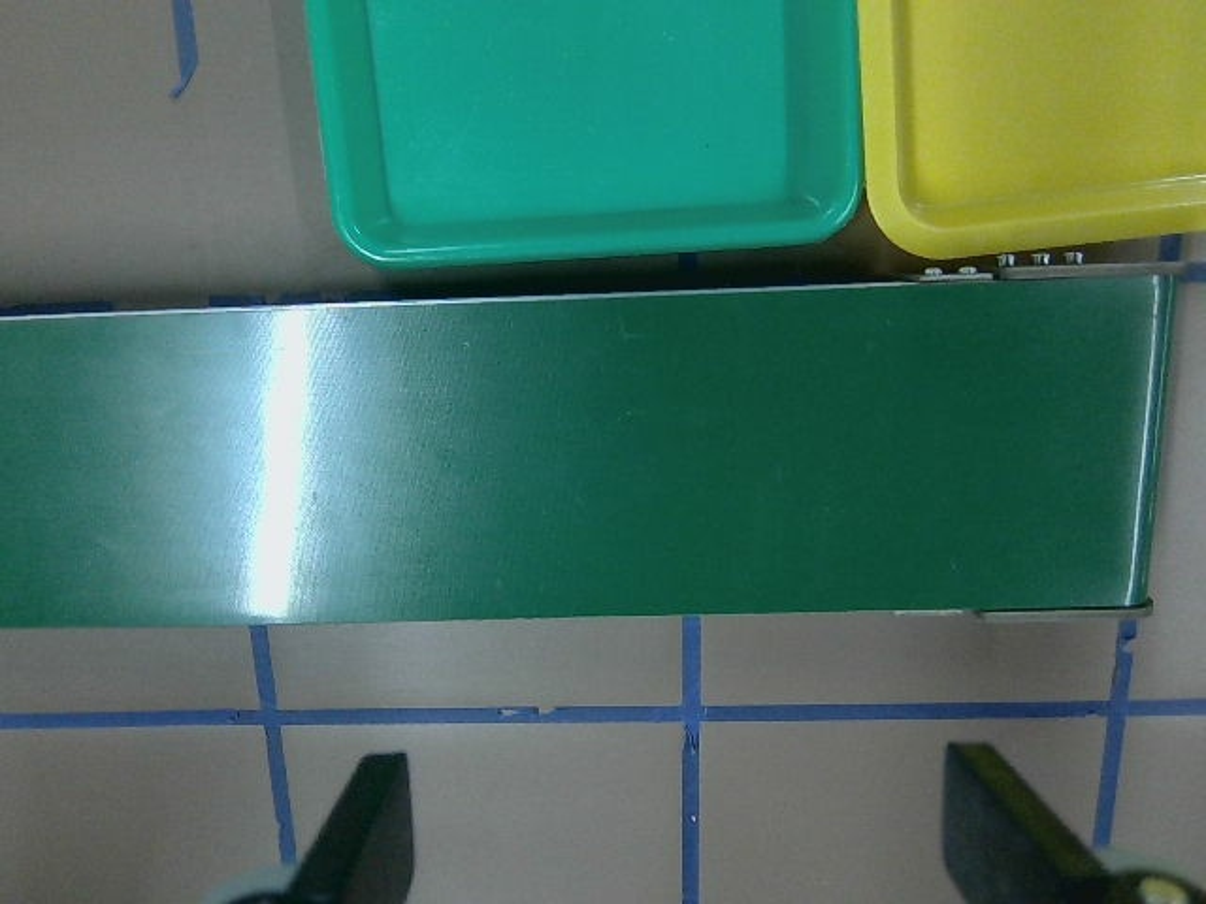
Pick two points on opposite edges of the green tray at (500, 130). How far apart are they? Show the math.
Real span ≈ 25.0 cm
Edge pixels: (323, 133), (860, 133)
Span in the image = 860 - 323 = 537 px
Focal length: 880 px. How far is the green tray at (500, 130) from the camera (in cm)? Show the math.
Distance from the camera = focal length × real span / span in the image = 880 × 25.0 / 537 = 41.0 cm
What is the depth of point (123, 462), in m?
0.41
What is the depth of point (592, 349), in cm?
38.5
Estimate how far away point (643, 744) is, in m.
0.51
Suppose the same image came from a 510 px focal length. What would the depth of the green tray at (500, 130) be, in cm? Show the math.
Distance from the camera = focal length × real span / span in the image = 510 × 25.0 / 537 = 23.7 cm
